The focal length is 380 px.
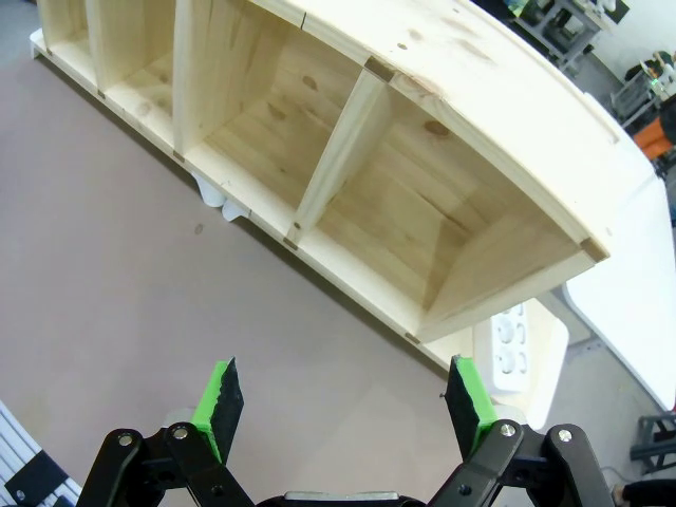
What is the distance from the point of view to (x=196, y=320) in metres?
0.446

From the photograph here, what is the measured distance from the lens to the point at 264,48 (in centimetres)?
42.1

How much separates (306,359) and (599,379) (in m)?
2.187

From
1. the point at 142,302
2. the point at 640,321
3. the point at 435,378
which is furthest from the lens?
the point at 640,321

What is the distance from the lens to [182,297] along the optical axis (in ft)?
1.480

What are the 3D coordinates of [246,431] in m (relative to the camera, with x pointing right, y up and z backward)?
(-0.108, -0.199, -0.414)

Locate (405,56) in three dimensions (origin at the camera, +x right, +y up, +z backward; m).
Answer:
(0.045, 0.139, -0.227)

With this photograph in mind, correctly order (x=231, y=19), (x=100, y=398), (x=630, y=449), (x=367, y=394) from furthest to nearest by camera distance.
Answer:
(x=630, y=449), (x=367, y=394), (x=100, y=398), (x=231, y=19)

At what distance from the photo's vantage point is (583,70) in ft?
11.704

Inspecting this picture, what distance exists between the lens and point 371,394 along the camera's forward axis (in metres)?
0.481

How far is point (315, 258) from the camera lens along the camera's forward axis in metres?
0.455

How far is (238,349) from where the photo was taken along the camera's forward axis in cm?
45.1

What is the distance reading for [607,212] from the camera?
23.9 cm

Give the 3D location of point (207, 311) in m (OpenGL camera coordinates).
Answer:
(-0.163, -0.060, -0.456)

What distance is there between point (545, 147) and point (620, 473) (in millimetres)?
2545

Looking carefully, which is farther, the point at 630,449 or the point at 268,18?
the point at 630,449

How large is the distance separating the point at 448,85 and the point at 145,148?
466mm

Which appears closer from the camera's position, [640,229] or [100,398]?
[100,398]

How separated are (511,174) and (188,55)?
307mm

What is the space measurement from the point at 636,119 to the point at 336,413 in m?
4.819

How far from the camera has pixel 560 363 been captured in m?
0.542

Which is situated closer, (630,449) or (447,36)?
(447,36)

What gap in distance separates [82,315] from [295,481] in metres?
0.330
